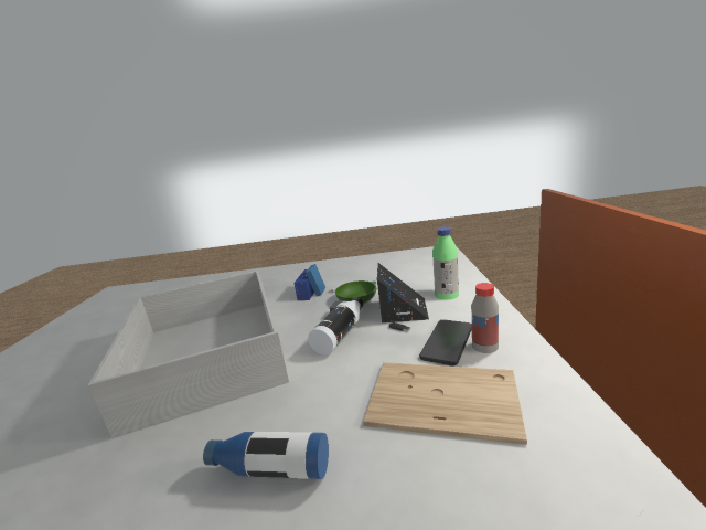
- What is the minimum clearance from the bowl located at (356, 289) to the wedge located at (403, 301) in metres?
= 0.016
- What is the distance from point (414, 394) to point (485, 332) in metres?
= 0.175
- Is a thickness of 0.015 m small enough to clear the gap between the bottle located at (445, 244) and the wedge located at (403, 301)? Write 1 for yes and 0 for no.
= 1
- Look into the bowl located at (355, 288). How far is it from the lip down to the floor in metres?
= 0.027
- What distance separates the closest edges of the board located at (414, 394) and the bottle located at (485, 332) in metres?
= 0.054
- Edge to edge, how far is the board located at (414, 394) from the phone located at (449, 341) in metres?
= 0.011
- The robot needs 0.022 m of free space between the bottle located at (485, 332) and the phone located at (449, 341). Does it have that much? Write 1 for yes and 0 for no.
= 0
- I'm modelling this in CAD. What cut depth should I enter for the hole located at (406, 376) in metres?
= 0.003
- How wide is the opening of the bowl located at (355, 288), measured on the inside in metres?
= 0.098
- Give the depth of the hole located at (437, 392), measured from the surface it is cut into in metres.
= 0.003
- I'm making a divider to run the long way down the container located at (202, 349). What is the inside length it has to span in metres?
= 0.346
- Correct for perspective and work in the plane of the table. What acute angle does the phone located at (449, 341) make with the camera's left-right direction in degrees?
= 62
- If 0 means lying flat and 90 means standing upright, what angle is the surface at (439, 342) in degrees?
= 0
